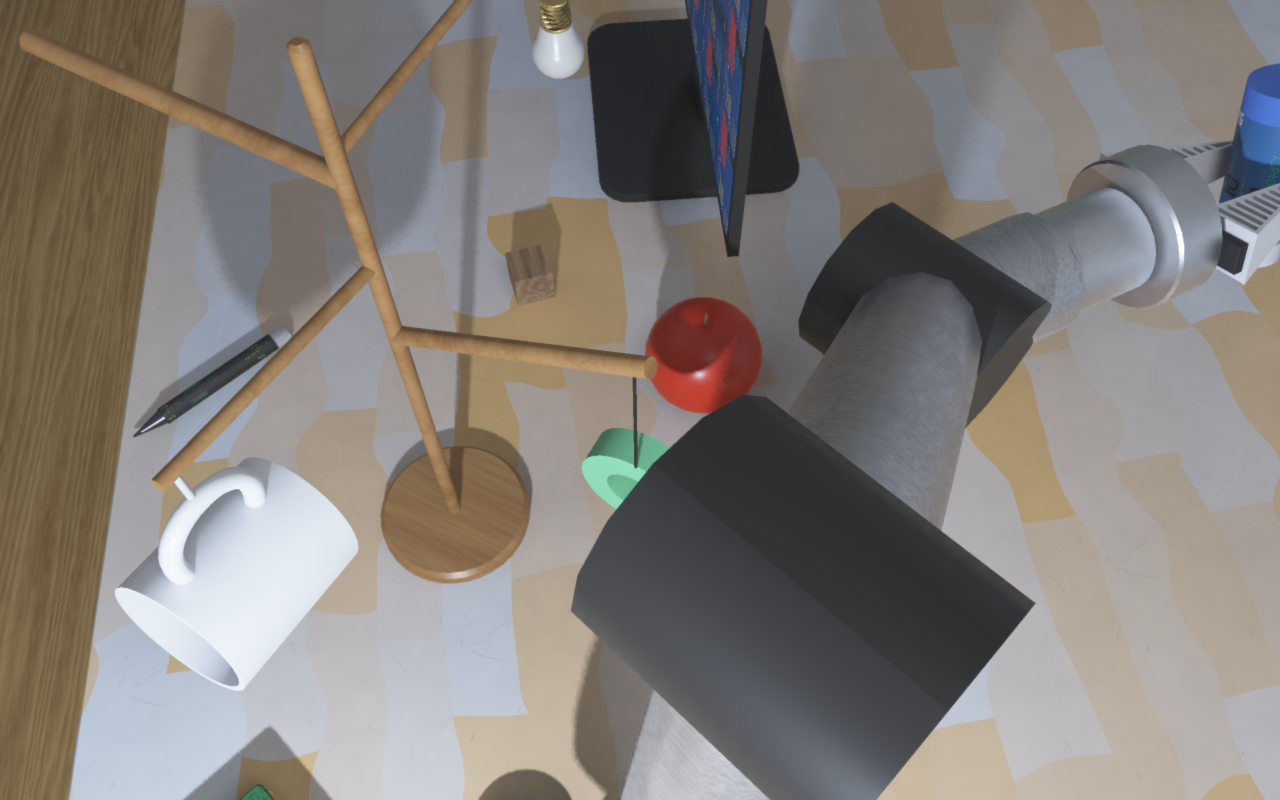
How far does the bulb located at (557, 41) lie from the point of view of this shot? ~57.0 cm
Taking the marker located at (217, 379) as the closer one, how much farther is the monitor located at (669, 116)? ~14.7 cm
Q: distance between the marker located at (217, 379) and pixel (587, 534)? ~30.0 cm
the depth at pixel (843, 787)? ~23.9 cm
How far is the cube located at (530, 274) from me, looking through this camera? ~82.0 cm
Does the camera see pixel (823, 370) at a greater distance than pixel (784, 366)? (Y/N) N
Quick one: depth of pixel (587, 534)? ~73.7 cm
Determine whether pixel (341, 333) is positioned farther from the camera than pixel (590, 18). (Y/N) N
